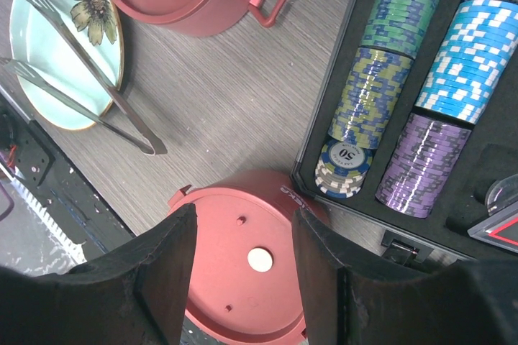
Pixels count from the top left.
The plate seen at (x=40, y=48) stays put while the red lid seen at (x=243, y=303) is moved to it. Is that move closer to the camera or farther from the camera?
farther
in this photo, which way does the red lid seen at (x=243, y=303) have to slide to end up at the plate seen at (x=40, y=48): right or left?
left
Assuming the red lid seen at (x=243, y=303) stays put, should the plate seen at (x=40, y=48) be carried down or up in the picture to reach it?
down
